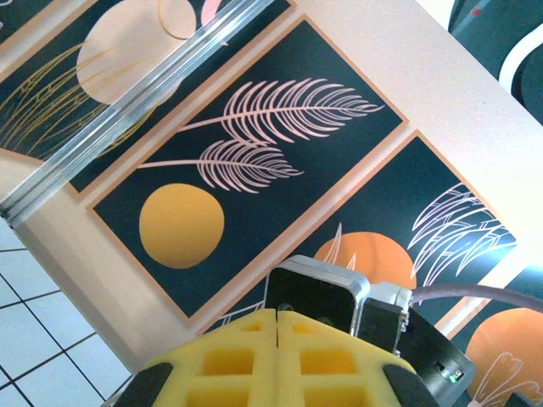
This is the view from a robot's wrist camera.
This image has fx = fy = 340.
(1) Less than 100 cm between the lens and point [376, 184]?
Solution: yes
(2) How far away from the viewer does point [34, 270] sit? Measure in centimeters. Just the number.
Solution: 58.5
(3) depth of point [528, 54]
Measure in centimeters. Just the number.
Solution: 185.5
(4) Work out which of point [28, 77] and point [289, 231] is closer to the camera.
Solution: point [28, 77]
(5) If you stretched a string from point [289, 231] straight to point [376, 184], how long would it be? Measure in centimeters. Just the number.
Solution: 20.6
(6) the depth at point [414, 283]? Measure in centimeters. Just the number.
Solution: 68.8
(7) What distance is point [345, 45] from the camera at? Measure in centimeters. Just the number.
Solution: 71.7
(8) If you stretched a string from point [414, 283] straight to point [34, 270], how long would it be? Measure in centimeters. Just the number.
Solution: 72.1
